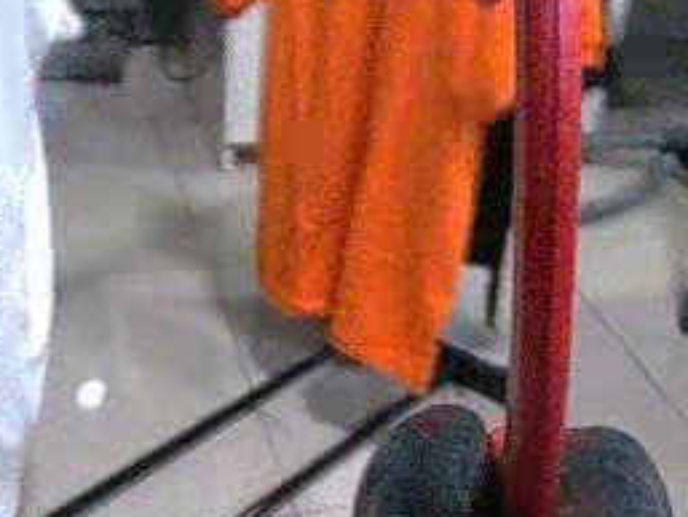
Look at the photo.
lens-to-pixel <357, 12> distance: 1.07 m
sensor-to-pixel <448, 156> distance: 1.05 m
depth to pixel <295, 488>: 1.17 m
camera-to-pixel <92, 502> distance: 1.13 m
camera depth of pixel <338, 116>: 1.12 m
